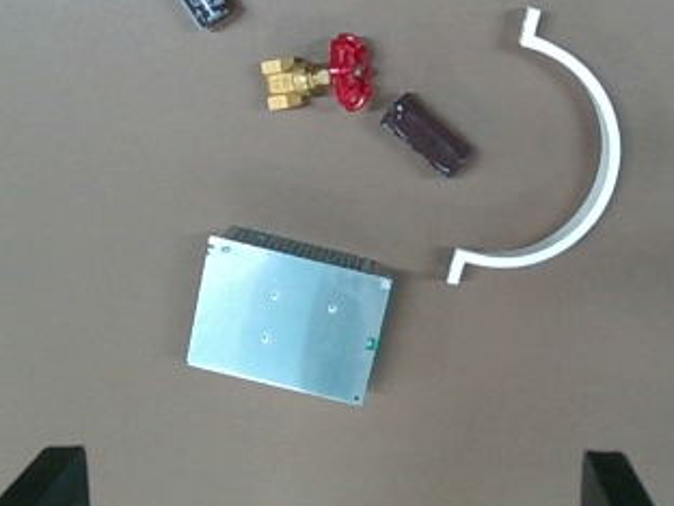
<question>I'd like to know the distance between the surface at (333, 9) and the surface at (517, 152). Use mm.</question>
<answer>roughly 164 millimetres</answer>
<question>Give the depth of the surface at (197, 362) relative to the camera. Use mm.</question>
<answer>roughly 614 millimetres</answer>
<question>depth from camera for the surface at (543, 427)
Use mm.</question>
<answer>roughly 640 millimetres</answer>
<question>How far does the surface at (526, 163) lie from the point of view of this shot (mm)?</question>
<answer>roughly 587 millimetres</answer>
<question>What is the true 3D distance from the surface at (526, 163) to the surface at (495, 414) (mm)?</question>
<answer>roughly 194 millimetres</answer>
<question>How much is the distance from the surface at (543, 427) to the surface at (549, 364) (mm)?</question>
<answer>roughly 51 millimetres</answer>
